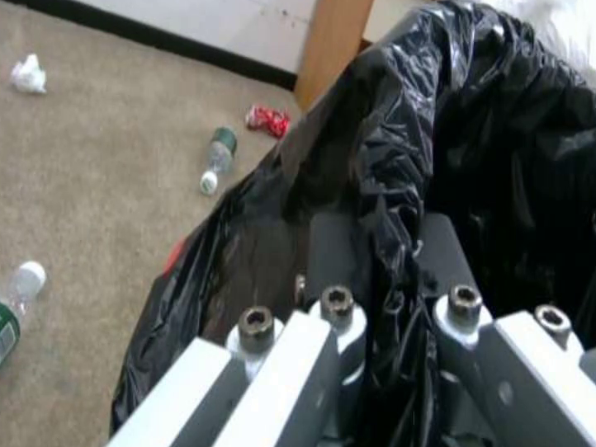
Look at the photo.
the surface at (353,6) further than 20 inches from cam yes
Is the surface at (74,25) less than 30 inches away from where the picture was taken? no
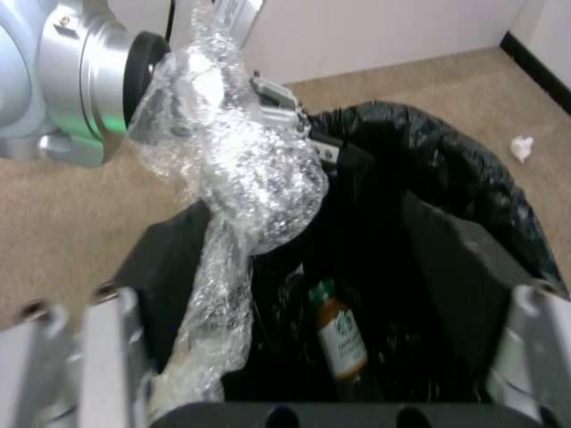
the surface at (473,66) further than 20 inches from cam yes
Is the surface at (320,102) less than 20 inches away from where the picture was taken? no
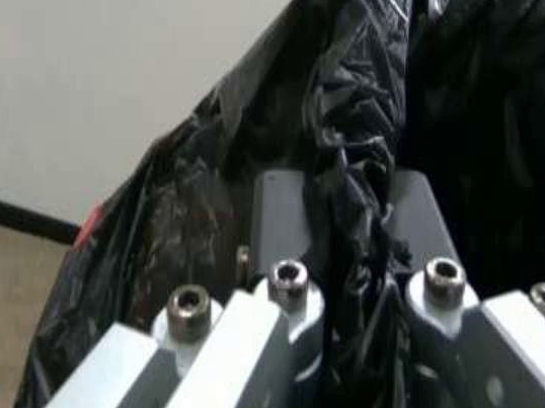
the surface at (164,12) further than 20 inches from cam yes
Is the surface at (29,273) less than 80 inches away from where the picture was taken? yes
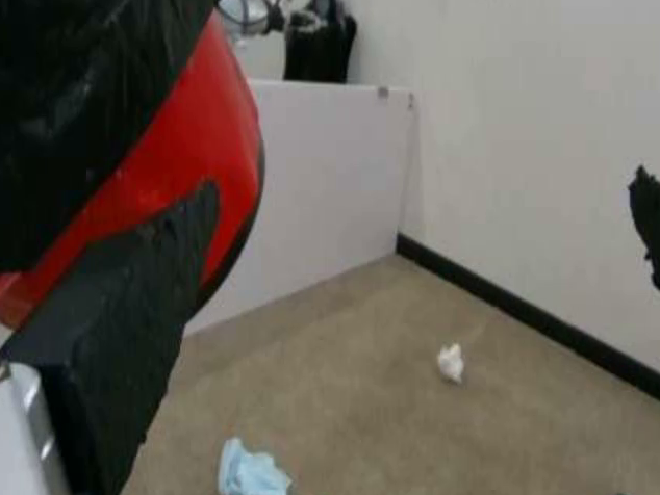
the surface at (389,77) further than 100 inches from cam no
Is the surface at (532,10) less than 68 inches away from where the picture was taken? yes
